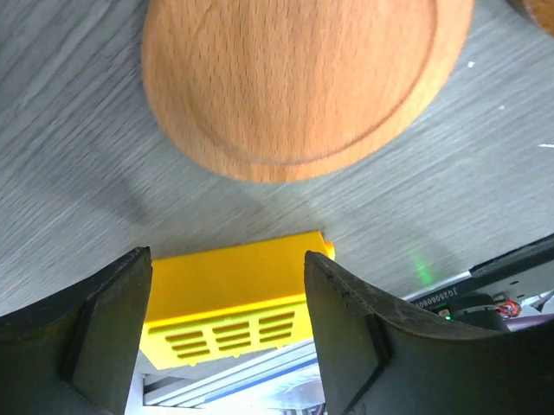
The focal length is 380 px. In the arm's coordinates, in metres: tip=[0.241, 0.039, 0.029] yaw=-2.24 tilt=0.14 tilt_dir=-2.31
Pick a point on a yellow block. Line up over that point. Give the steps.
Yellow block: pixel (226, 310)
Going straight down, the gripper lands at: (220, 215)
Offset right in the picture ≈ -0.002 m
Offset up in the picture ≈ -0.028 m
Picture right, in the arm's axes = (cos(yaw), sin(yaw)) = (cos(-2.24), sin(-2.24)) = (-0.620, -0.784)
Picture up, in the arm's axes = (-sin(yaw), cos(yaw)) = (0.784, -0.620)
Move = offset right × picture right + offset up × picture up = -0.002 × (-0.620, -0.784) + (-0.028) × (0.784, -0.620) = (-0.021, 0.019) m
Goal = tip + move = (0.241, 0.039) + (-0.021, 0.019) = (0.220, 0.058) m
Distance to move = √((-0.021)² + 0.019²) = 0.028 m
Lined up to begin with (within 0.02 m)? 0.028 ≥ 0.02, so no
